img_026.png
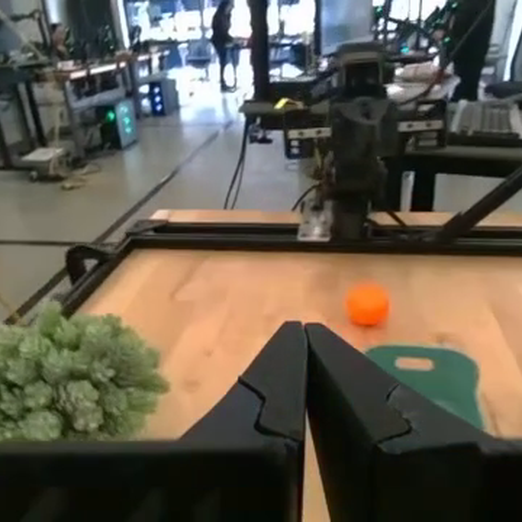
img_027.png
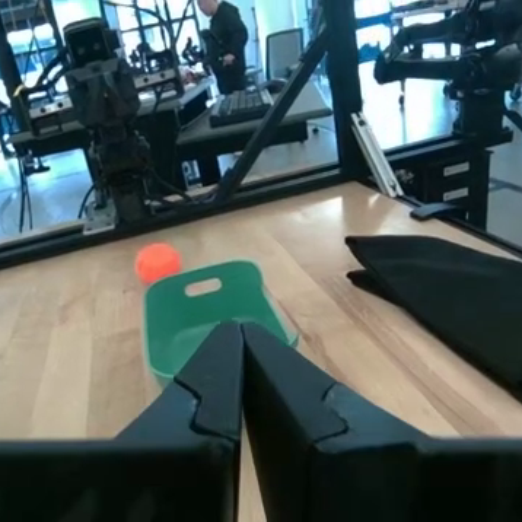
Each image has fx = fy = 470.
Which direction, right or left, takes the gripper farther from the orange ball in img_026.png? Left
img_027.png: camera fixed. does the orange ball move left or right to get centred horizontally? Right
